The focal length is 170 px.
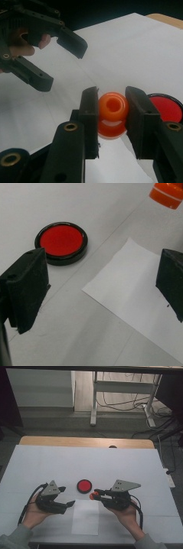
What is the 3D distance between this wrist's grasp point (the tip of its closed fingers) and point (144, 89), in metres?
0.181

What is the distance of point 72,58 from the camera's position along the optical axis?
0.386 m

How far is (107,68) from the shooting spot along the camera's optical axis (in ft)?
1.106

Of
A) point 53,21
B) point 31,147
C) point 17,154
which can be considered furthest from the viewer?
point 31,147

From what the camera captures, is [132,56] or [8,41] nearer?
[8,41]

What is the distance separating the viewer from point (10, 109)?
284 millimetres

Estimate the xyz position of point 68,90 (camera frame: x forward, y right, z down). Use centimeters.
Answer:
(30.2, -4.2, -0.2)

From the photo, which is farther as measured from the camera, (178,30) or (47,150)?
(178,30)

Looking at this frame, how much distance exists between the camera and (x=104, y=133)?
3.75 inches

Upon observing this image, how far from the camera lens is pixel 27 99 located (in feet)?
0.978

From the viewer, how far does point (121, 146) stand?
205 mm

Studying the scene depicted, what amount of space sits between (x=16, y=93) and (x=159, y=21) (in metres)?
0.480

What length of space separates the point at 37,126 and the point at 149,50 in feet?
0.931

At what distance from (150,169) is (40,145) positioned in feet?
0.460

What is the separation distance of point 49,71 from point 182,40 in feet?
1.044

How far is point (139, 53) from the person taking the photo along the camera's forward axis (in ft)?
1.198

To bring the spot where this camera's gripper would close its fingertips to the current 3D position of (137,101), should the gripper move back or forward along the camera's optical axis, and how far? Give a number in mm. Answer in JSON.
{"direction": "back", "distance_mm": 26}

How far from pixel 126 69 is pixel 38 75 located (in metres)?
0.210

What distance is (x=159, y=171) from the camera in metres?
0.069

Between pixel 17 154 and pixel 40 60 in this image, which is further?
pixel 40 60

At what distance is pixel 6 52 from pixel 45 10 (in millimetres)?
81

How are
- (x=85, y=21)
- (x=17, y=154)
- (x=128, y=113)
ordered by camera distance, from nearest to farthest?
1. (x=17, y=154)
2. (x=128, y=113)
3. (x=85, y=21)

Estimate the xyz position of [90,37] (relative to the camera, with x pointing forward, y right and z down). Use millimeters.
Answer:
(461, -3, -149)

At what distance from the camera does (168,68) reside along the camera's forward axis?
310 mm

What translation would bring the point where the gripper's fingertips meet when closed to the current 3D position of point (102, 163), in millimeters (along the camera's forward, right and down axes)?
(80, 0, 77)

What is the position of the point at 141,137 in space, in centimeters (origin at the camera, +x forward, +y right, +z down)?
(7.5, 2.3, 2.1)

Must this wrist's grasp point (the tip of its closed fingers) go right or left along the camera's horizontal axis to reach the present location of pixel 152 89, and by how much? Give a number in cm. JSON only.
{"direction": "right", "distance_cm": 9.0}
